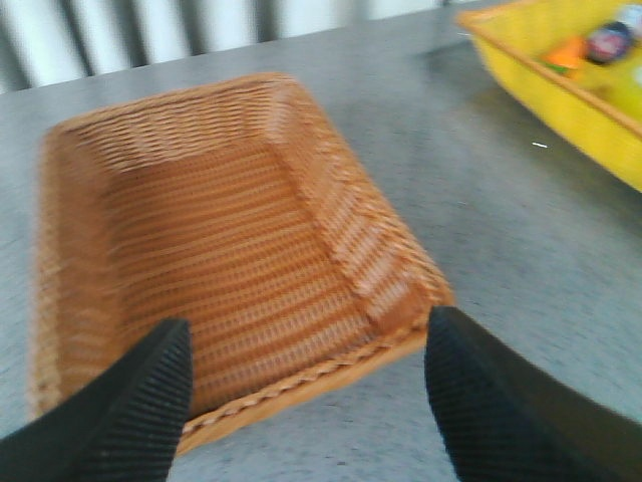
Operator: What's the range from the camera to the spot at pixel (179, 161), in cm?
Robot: approximately 48.9 cm
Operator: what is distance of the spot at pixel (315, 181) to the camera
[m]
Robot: approximately 0.434 m
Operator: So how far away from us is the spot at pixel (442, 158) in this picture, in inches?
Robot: approximately 19.8 in
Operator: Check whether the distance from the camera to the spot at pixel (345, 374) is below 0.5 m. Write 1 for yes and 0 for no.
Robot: 1
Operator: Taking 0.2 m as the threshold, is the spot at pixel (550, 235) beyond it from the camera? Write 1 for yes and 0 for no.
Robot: 1
